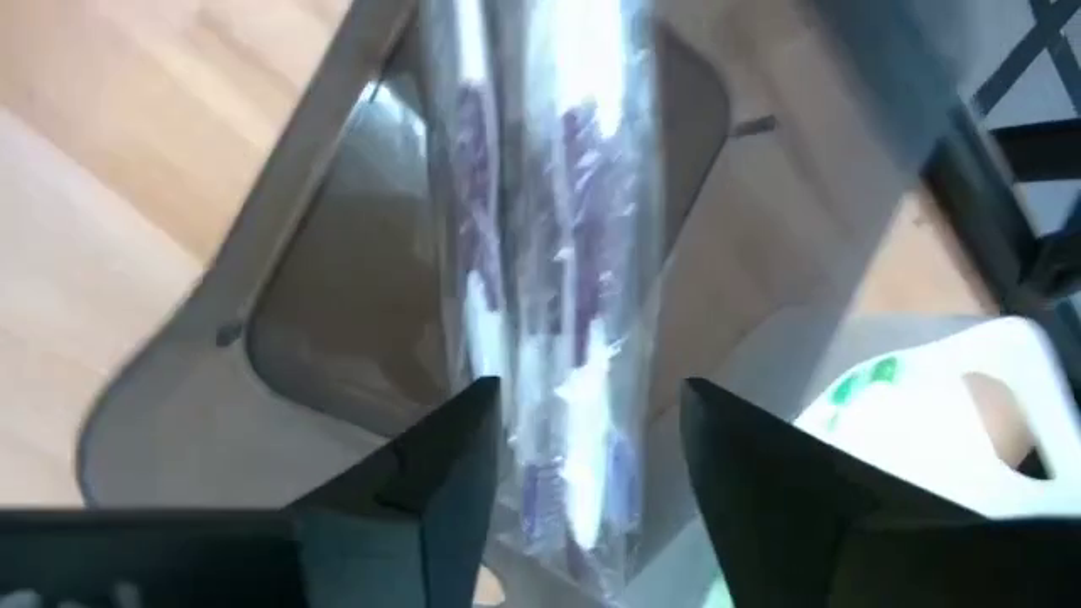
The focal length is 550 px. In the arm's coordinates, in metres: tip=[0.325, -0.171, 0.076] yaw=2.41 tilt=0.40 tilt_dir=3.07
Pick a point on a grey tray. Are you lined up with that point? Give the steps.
Grey tray: at (321, 321)
Going straight down, the gripper lands at: (532, 356)
Gap right in the image ≈ -0.056 m
Gap up in the image ≈ 0.005 m
Image right, in the arm's axes = (cos(yaw), sin(yaw)) = (cos(2.41), sin(2.41)) = (-0.744, 0.668)
Image up, in the arm's axes = (-sin(yaw), cos(yaw)) = (-0.668, -0.744)
Move = gap right × image right + gap up × image up = -0.056 × (-0.744, 0.668) + 0.005 × (-0.668, -0.744) = (0.038, -0.041) m
New position = tip + move = (0.325, -0.171) + (0.038, -0.041) = (0.363, -0.212) m
Length of the move = √(0.038² + (-0.041)²) = 0.056 m
Lined up (within 0.02 m)? 0.056 ≥ 0.02, so no
